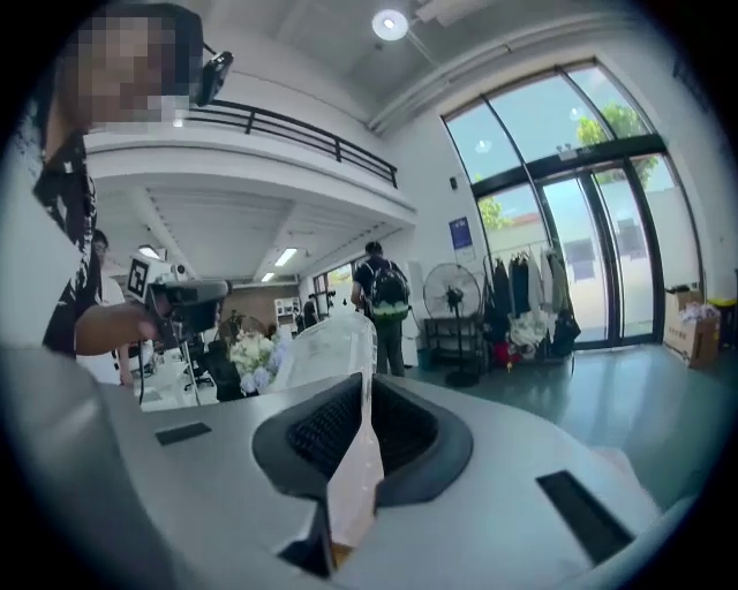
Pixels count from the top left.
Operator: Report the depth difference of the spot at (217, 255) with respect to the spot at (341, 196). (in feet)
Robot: About 4.8 feet.
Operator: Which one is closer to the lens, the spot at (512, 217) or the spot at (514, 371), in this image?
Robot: The spot at (514, 371).
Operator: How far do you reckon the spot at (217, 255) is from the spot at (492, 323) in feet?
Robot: About 18.6 feet.
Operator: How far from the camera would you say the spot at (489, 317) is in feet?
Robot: About 6.9 feet.
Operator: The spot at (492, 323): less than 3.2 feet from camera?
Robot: No.
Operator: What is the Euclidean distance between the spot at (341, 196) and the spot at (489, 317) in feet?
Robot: About 8.2 feet.
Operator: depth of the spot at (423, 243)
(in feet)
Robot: About 9.8 feet.
